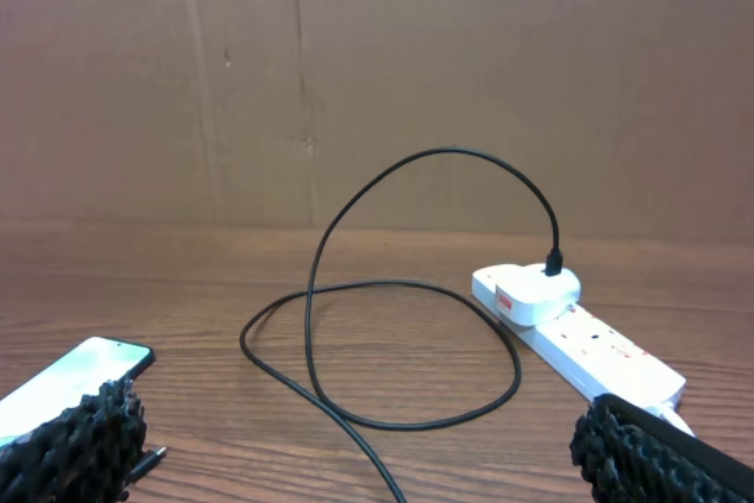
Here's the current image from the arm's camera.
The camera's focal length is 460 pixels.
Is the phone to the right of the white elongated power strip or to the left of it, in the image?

left

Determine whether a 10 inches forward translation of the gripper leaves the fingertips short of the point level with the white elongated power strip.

no

